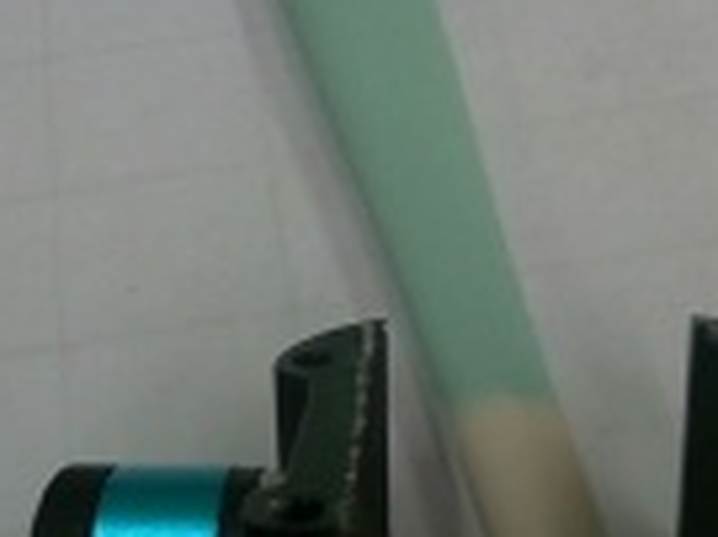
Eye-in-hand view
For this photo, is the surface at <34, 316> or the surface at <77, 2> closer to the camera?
the surface at <34, 316>
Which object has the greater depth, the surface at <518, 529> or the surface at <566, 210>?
the surface at <566, 210>
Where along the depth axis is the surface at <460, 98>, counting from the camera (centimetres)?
13.4 cm
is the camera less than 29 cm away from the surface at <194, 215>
yes
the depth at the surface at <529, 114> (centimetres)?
13.6 cm
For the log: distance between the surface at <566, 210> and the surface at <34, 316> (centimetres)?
5.8 cm
